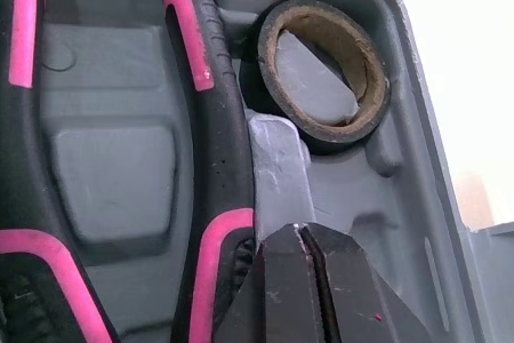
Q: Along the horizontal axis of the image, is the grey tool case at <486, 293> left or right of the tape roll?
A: Right.
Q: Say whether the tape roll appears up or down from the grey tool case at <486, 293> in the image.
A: Up.
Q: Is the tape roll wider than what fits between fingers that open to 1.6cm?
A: Yep.
